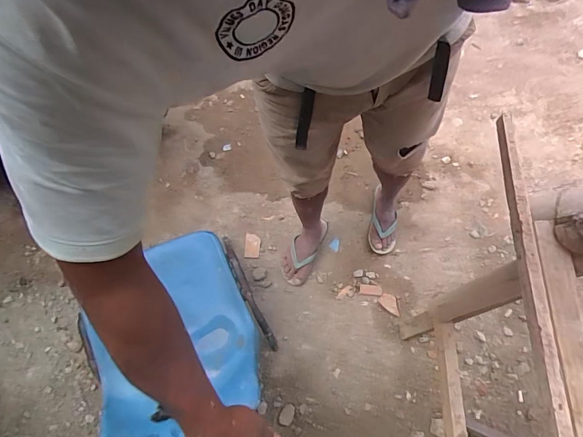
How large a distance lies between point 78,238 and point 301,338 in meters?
0.997

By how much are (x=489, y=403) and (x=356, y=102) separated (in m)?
1.007

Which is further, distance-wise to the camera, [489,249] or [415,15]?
[489,249]

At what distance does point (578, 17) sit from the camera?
167.1cm

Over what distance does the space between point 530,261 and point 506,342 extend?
0.836 meters

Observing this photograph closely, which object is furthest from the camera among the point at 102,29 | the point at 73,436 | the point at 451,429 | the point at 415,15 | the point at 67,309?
the point at 67,309

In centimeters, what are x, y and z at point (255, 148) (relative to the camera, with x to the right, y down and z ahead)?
(-15.2, -29.3, 149.8)

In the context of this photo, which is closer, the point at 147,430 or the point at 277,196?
the point at 147,430

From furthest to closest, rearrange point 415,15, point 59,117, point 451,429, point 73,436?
point 73,436 > point 451,429 > point 415,15 > point 59,117

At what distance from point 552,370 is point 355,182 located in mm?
1043

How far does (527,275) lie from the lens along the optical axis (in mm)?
495

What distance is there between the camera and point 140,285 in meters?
0.393

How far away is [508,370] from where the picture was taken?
1142mm

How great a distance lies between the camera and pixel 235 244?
1.326m

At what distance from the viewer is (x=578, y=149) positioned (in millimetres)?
1435

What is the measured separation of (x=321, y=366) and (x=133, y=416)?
0.567 meters

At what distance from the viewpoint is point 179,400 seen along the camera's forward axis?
15.89 inches

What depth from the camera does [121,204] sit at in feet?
1.015

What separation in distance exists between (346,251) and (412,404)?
51.1cm

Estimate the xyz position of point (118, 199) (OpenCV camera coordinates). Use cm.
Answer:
(-14.7, -1.7, 30.4)

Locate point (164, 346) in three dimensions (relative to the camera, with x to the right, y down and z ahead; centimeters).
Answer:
(-14.0, 14.1, 40.2)

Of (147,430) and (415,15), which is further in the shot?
(147,430)

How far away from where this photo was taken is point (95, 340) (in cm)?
97.1
